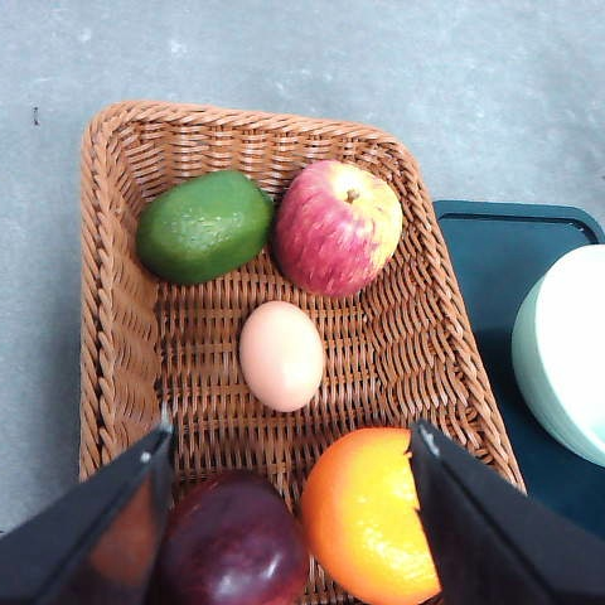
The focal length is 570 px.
Would cropping away the right half of this picture keep the part of the basket at (158,339) in view? -> yes
With the camera turning leftward, would whatever is at the centre of the current view leave the shot earlier or later than the basket at (158,339)? -> earlier
